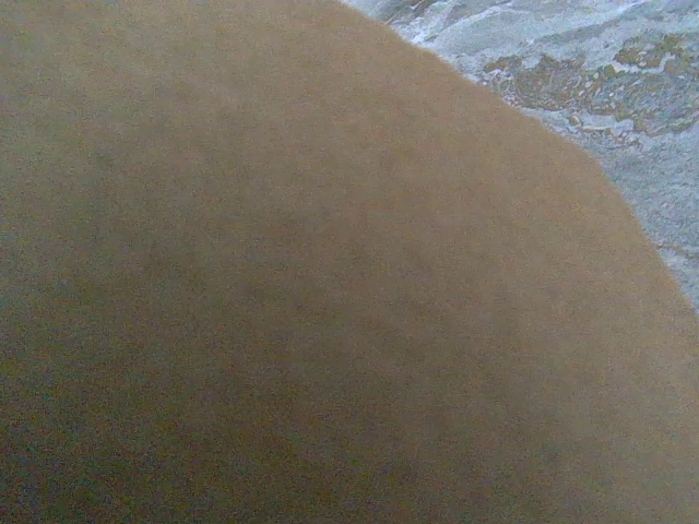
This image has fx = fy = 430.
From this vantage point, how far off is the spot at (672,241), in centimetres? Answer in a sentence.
From the lens, the spot at (672,241) is about 17.8 cm away.
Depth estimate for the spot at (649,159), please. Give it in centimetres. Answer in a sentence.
From where the picture was taken, the spot at (649,159) is about 18.6 cm away.
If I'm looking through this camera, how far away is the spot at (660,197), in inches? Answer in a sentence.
Looking through the camera, the spot at (660,197) is about 7.2 in away.
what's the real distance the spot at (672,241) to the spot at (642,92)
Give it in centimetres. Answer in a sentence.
The actual distance between the spot at (672,241) and the spot at (642,92) is close to 6.9 cm.
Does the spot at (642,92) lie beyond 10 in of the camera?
No
